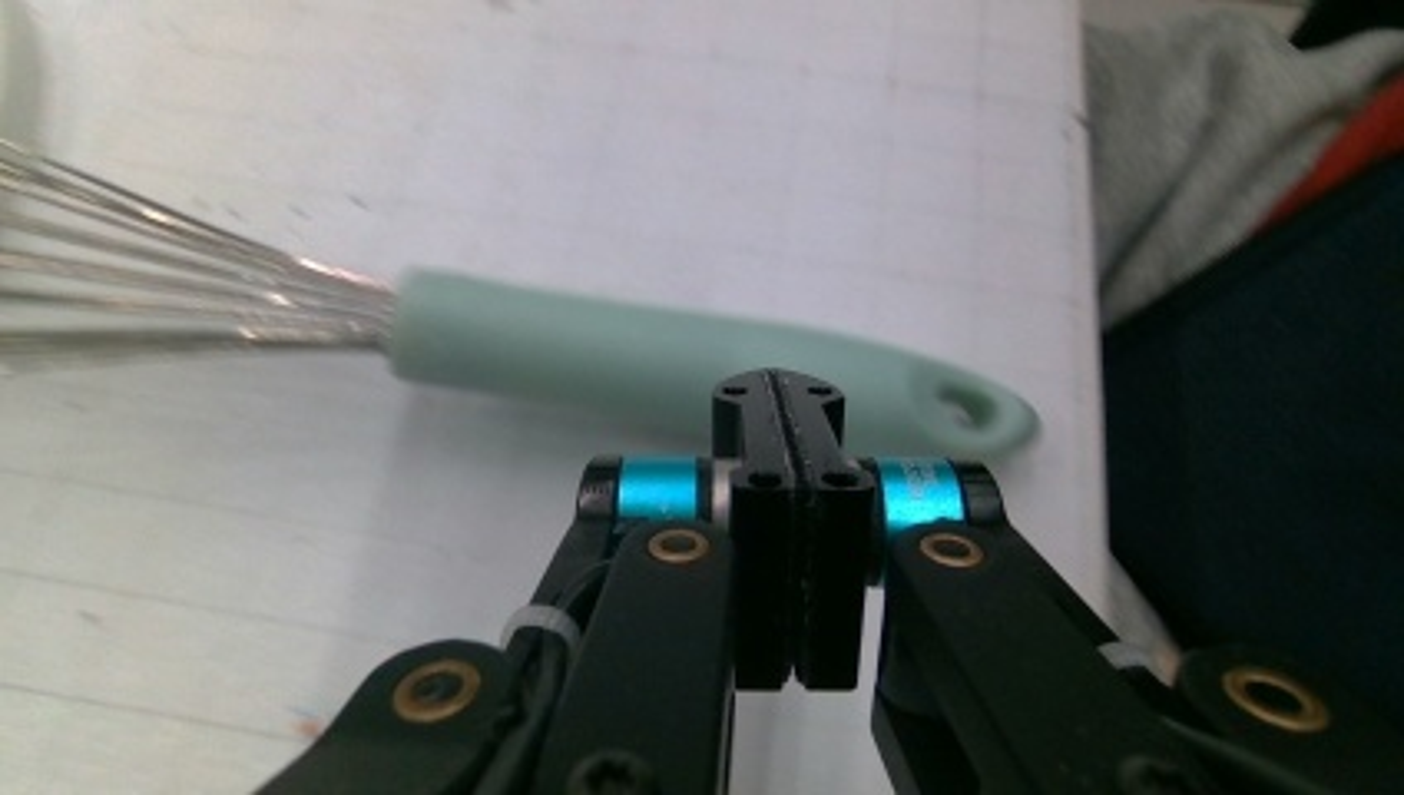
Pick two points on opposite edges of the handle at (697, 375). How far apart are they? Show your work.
Real size ≈ 12.7 cm
Endpoints: (393, 329), (1038, 427)
Apparent size = √((1038 − 393)² + (427 − 329)²) = 652 px
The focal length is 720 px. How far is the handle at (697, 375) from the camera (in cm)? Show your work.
Depth = focal length × real size / apparent size = 720 × 12.7 / 652 = 14.0 cm
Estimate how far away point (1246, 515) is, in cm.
20.4
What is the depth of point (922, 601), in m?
0.063
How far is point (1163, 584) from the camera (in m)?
0.218
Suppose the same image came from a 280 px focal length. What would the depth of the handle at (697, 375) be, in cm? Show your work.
Depth = focal length × real size / apparent size = 280 × 12.7 / 652 = 5.5 cm
